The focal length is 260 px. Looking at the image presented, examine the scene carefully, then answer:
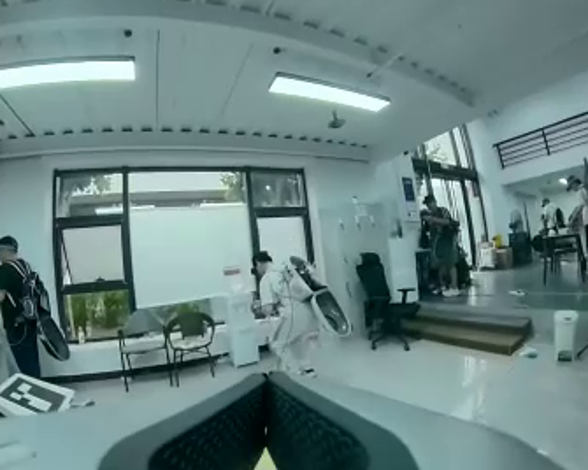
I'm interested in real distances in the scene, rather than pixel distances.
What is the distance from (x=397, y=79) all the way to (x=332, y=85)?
76.0 centimetres

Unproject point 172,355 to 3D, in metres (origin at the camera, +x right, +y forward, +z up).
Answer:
(-1.276, 2.491, -1.288)

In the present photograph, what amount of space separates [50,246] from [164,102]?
2.099 meters

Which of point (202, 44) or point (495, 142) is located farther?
point (495, 142)

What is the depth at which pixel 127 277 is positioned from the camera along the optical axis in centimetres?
276.2

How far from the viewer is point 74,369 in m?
2.091

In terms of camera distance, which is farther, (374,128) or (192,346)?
(374,128)

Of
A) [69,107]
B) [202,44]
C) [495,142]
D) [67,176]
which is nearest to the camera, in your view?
[202,44]

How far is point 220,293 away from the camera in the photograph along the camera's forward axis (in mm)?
3232

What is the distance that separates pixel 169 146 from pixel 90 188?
1139 millimetres

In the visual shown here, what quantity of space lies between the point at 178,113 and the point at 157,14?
140.2cm

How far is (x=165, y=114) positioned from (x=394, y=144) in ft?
10.270

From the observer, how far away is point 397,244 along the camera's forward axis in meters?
3.719

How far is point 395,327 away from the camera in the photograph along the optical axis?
2.968 m

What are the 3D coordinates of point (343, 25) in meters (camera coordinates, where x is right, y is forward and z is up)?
(0.391, 1.677, 1.545)

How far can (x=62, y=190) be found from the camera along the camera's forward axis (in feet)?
8.327

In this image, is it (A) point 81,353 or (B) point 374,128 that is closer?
(A) point 81,353

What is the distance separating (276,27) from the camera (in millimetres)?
1537

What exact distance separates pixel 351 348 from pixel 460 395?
1.379 m

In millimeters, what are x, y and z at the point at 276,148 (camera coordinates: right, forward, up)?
(-224, 3479, 1173)

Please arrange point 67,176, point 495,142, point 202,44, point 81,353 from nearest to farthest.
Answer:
point 202,44, point 81,353, point 67,176, point 495,142

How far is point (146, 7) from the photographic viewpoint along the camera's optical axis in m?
1.150

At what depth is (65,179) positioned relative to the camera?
2.560 metres
